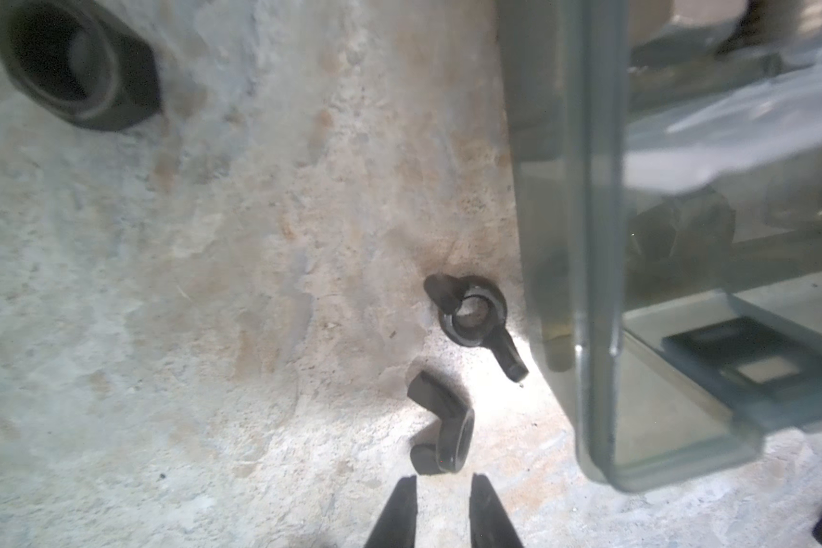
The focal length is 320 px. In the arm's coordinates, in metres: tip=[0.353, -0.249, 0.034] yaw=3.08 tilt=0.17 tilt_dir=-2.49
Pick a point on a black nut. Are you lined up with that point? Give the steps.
Black nut: pixel (80, 63)
Where the gripper would land: (436, 454)
Gap right in the image ≈ -0.075 m
Gap up in the image ≈ 0.103 m
Image right, in the arm's axes = (cos(yaw), sin(yaw)) = (cos(3.08), sin(3.08)) = (-0.998, 0.062)
Image up, in the arm's axes = (-sin(yaw), cos(yaw)) = (-0.062, -0.998)
Move = gap right · image right + gap up · image up = -0.075 · (-0.998, 0.062) + 0.103 · (-0.062, -0.998) = (0.068, -0.107) m
Goal = tip + move = (0.353, -0.249) + (0.068, -0.107) = (0.421, -0.356) m
Distance to move = √(0.068² + (-0.107)²) = 0.127 m
Lined up (within 0.02 m)? 0.127 ≥ 0.02, so no
